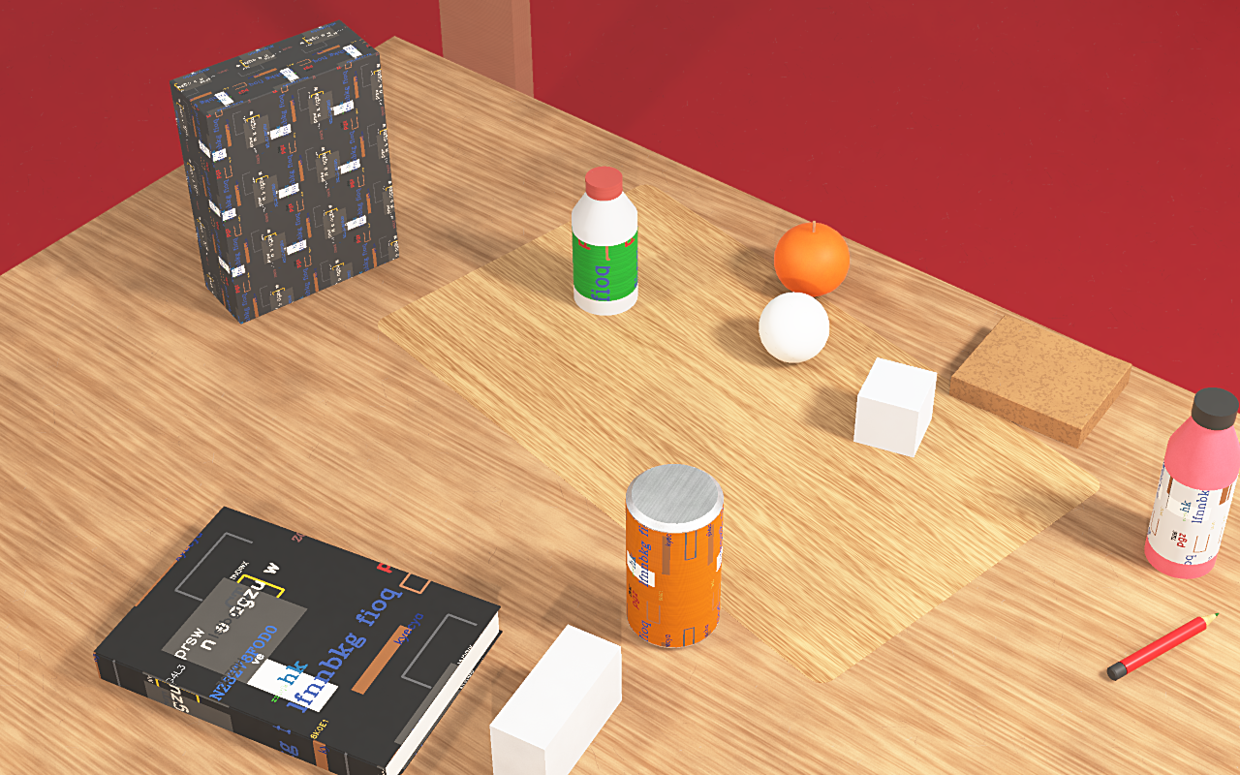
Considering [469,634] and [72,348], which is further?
[72,348]

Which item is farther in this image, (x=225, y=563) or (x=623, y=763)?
(x=225, y=563)

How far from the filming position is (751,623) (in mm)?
1470

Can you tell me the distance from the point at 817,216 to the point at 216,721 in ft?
7.040

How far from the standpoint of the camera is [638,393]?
5.433 feet

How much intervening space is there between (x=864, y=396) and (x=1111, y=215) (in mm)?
1940

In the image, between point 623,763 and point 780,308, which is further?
point 780,308

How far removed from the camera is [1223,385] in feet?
10.093

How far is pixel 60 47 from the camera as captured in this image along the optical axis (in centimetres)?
380.9

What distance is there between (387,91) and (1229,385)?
62.57 inches

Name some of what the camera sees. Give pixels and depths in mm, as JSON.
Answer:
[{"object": "bottle", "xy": [1195, 488], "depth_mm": 1442}, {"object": "box", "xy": [288, 169], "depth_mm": 1666}]

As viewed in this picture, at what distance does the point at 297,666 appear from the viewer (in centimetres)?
140.8

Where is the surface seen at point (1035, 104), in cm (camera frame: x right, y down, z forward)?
(72.8, -49.7, 364.3)

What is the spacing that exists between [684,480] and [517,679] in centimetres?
18.2

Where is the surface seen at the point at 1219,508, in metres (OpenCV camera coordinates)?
(0.420, 0.084, 1.455)

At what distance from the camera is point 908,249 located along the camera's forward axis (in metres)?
3.331

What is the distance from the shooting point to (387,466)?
5.234 feet

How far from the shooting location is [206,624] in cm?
143.8
